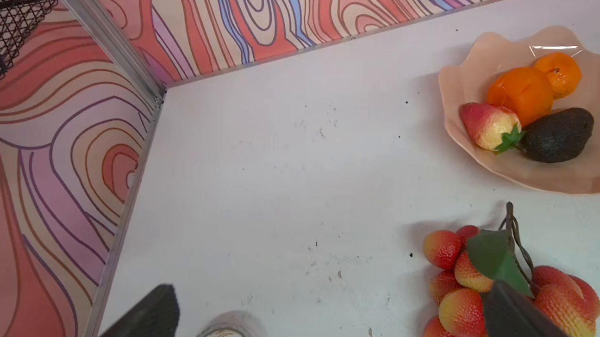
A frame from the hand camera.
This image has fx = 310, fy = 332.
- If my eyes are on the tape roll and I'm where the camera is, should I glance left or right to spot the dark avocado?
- right
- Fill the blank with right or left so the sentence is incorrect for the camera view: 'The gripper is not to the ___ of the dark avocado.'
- left
